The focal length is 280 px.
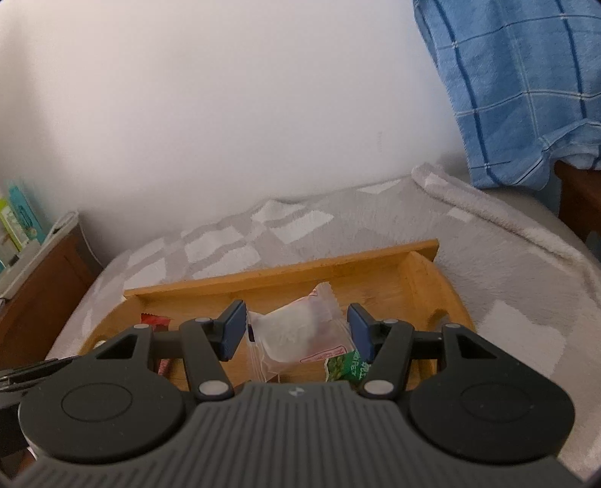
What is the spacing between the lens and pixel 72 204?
0.53 meters

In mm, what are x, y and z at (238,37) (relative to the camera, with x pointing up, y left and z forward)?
(321, 96, 347)

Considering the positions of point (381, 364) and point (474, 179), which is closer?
point (381, 364)

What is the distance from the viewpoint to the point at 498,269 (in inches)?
8.75

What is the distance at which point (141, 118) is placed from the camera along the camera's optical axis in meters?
0.42

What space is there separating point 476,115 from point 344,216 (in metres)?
0.26

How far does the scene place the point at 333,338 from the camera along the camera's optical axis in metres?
0.13

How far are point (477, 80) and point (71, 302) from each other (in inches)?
33.65

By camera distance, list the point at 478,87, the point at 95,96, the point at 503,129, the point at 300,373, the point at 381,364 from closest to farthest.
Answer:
the point at 381,364 < the point at 300,373 < the point at 478,87 < the point at 503,129 < the point at 95,96

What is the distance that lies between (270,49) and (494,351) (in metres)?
0.46

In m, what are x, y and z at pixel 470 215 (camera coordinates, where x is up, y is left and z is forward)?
(0.034, -0.210, 0.303)

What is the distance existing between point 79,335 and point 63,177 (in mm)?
415

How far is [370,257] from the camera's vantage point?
251 millimetres

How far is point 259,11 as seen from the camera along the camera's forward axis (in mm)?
319

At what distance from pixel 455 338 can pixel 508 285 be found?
189 mm

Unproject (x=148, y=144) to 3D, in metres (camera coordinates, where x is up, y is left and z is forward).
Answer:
(0.188, 0.287, 0.456)

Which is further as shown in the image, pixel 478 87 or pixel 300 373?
pixel 478 87

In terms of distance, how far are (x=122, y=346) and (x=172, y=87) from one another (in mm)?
469

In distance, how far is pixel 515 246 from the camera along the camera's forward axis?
0.773ft

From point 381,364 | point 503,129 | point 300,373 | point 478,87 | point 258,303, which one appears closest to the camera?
point 381,364

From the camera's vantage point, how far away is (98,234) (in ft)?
1.91

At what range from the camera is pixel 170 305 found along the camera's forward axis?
11.81 inches

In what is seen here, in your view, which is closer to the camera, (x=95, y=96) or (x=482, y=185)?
(x=482, y=185)
